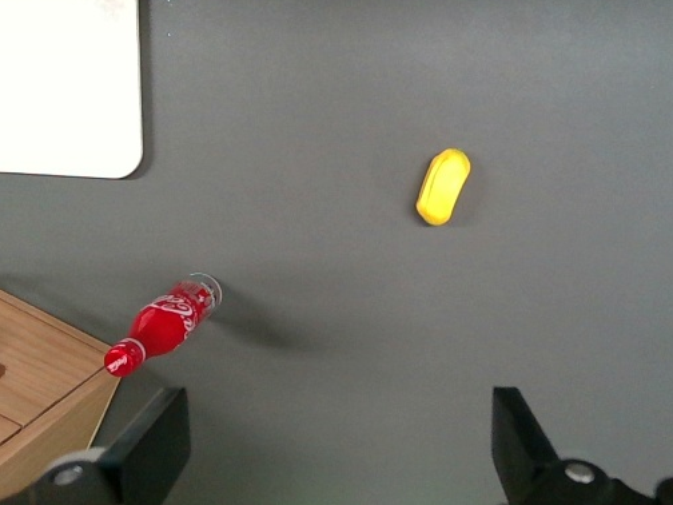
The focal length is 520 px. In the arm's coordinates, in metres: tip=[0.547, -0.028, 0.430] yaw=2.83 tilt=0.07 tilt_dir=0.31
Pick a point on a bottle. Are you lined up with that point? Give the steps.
Bottle: pixel (163, 327)
Spot straight below the gripper: (381, 203)
Offset right in the image ≈ -0.210 m
Offset up in the image ≈ -0.104 m
Image right, in the arm's axes = (cos(yaw), sin(yaw)) = (cos(2.83), sin(2.83)) = (-0.952, 0.307)
Image up, in the arm's axes = (-sin(yaw), cos(yaw)) = (-0.307, -0.952)
Move = offset right * image right + offset up * image up = -0.210 * (-0.952, 0.307) + (-0.104) * (-0.307, -0.952) = (0.232, 0.035) m
New position = tip + move = (0.547, -0.028) + (0.232, 0.035) = (0.779, 0.007) m
Distance to move = sqrt(0.232^2 + 0.035^2) = 0.235 m
Lined up (within 0.02 m)? 0.235 >= 0.02, so no
